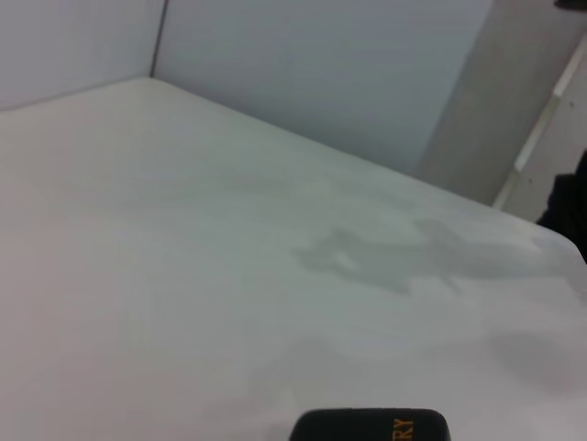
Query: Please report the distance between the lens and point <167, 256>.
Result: Point <167, 256> lies at roughly 15 in from the camera.
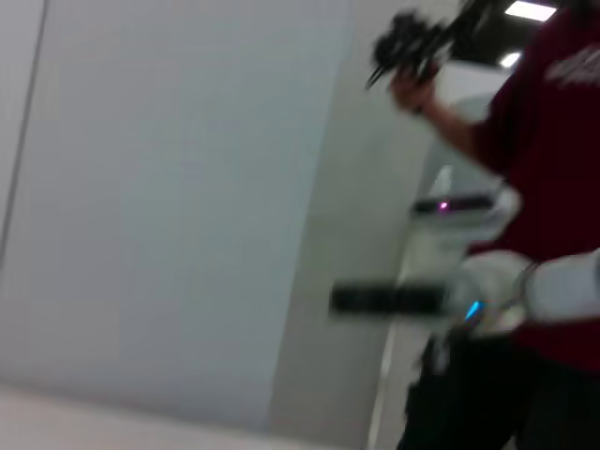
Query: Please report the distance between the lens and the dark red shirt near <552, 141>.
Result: The dark red shirt near <552, 141> lies at roughly 37 in from the camera.
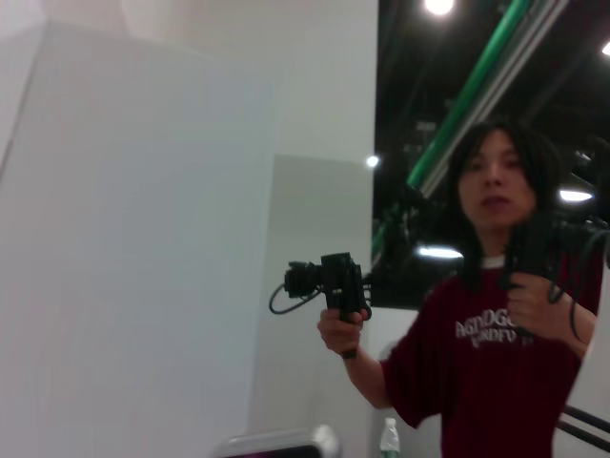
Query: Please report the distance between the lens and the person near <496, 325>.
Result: The person near <496, 325> lies at roughly 41 in from the camera.
